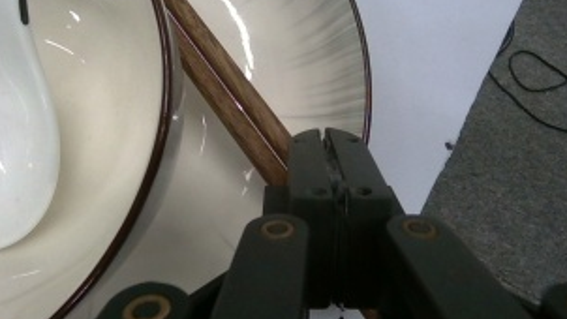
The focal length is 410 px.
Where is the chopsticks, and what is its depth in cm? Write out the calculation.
Pixel: (220, 85)
Endpoints: (191, 79), (227, 52)
Apparent span = √((227 - 191)² + (79 - 52)²) = 45 px
Actual span ≈ 1.3 cm
Distance from the camera = focal length · actual span / apparent span = 410 · 1.3 / 45 = 11.8 cm
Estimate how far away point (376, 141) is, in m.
0.16
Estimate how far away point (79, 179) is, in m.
0.13
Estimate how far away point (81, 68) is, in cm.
12.8
